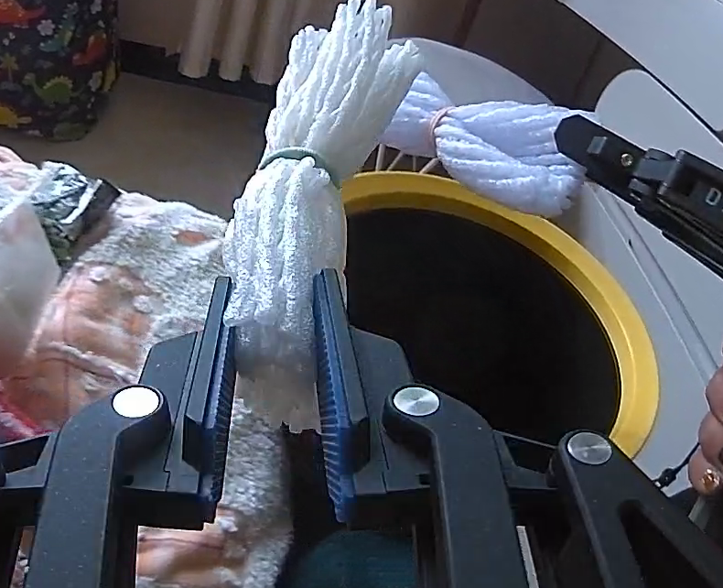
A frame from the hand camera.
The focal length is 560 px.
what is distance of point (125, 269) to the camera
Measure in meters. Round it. about 0.29 m
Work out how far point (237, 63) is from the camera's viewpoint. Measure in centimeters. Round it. about 124 cm
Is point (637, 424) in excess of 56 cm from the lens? no
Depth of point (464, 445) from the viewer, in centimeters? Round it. about 8 cm
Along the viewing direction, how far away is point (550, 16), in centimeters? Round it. about 130 cm
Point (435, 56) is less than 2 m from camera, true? yes
